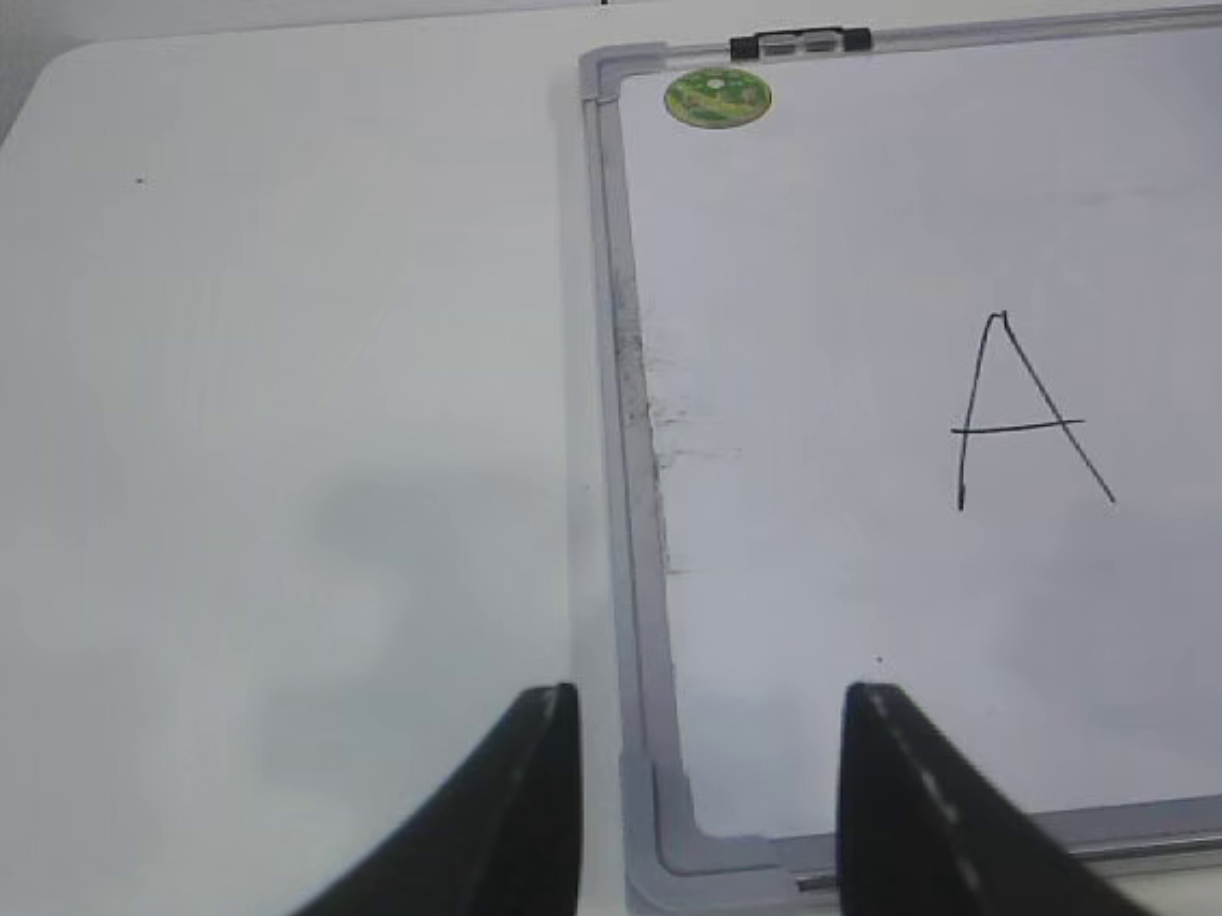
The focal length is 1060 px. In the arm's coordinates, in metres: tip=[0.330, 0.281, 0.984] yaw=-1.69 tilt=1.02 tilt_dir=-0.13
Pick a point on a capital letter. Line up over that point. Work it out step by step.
Capital letter: at (1033, 412)
Spot straight below the gripper: below the picture
Error right in the picture ≈ 0.127 m
Error up in the picture ≈ 0.215 m
Picture right, in the arm's axes = (cos(yaw), sin(yaw)) = (cos(-1.69), sin(-1.69)) = (-0.119, -0.993)
Picture up, in the arm's axes = (-sin(yaw), cos(yaw)) = (0.993, -0.119)
Move = error right × picture right + error up × picture up = 0.127 × (-0.119, -0.993) + 0.215 × (0.993, -0.119) = (0.198, -0.152) m
Target = tip + move = (0.330, 0.281) + (0.198, -0.152) = (0.528, 0.129) m
Distance to move = √(0.198² + (-0.152)²) = 0.250 m
Lined up before the move (within 0.02 m)? 0.250 ≥ 0.02, so no
